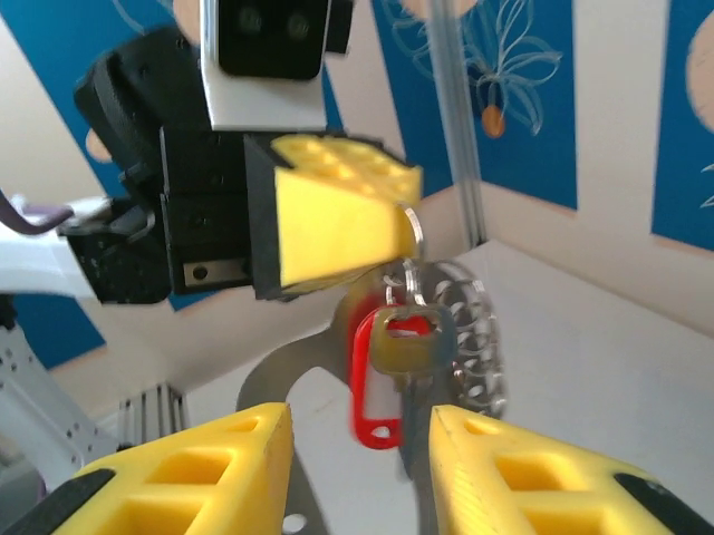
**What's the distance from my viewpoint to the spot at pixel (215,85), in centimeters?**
~17.3 cm

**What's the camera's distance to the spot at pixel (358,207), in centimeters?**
~11.7 cm

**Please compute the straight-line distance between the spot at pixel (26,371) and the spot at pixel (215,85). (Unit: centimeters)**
~40.0 cm

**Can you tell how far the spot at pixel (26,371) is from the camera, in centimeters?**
~42.0 cm

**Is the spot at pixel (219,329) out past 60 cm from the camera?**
yes

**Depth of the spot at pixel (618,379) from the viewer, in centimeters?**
~57.6 cm

